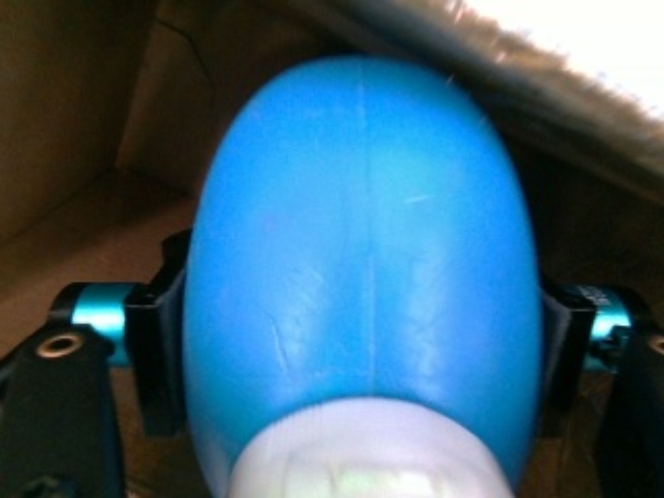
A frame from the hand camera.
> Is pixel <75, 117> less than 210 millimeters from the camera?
Yes
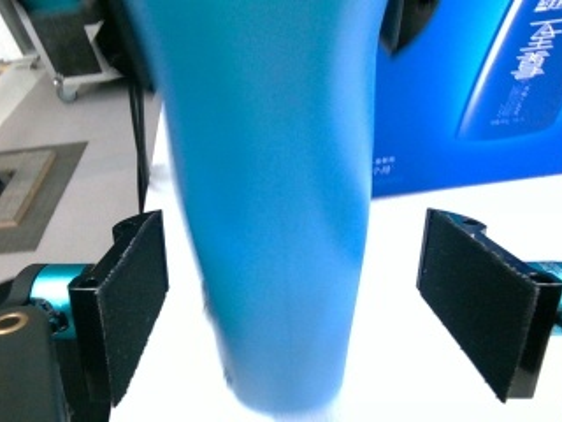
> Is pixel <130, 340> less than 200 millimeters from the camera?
Yes
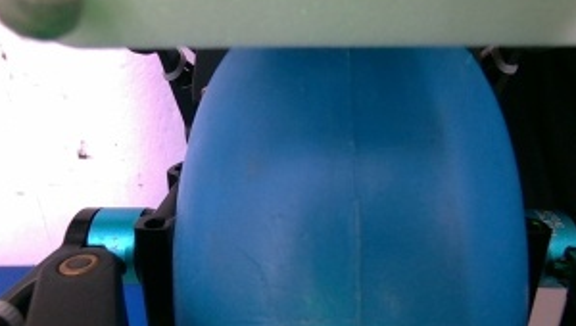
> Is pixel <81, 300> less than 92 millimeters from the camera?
Yes
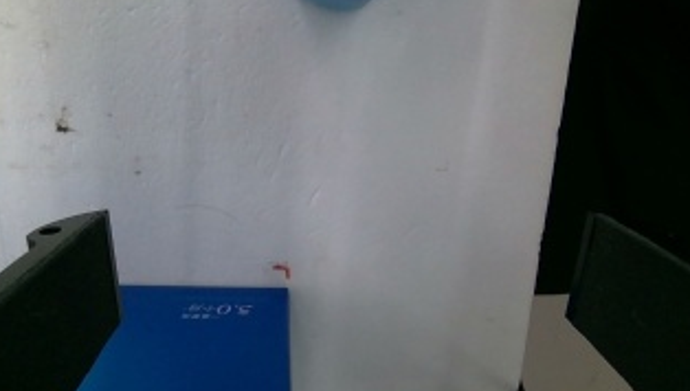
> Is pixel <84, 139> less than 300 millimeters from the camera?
Yes
